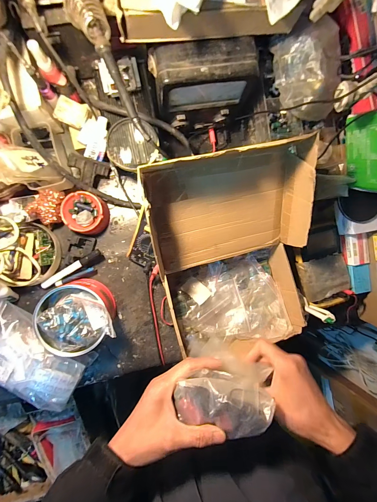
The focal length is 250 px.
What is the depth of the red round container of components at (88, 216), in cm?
50.4
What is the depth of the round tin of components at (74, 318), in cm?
47.9
